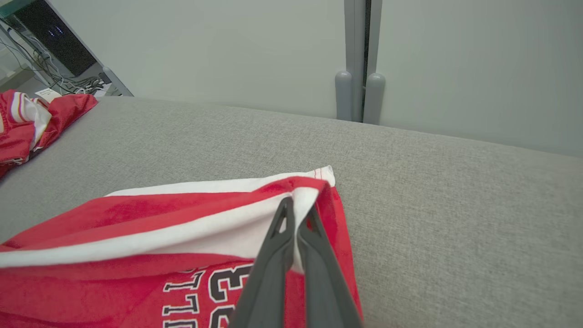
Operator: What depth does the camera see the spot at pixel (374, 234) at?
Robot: About 15.9 centimeters
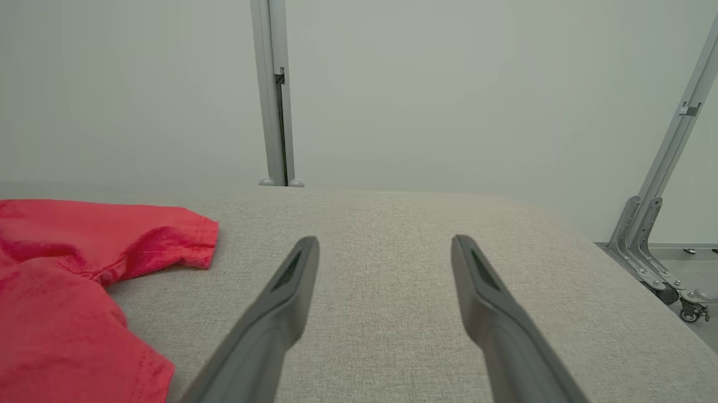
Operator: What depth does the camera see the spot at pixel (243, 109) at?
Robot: About 78.3 centimeters
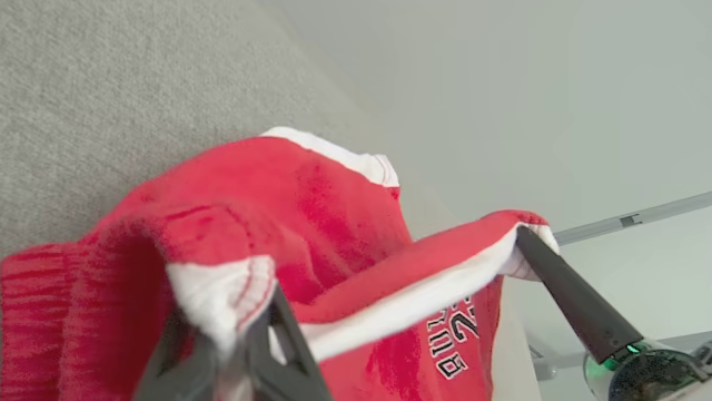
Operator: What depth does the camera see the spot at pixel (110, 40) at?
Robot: About 20.5 centimeters
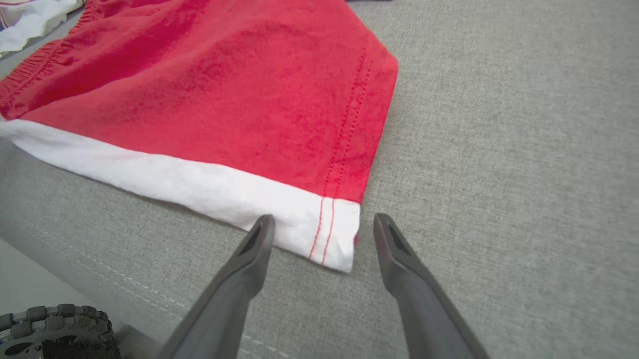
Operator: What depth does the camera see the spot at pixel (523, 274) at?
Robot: About 10.1 centimeters
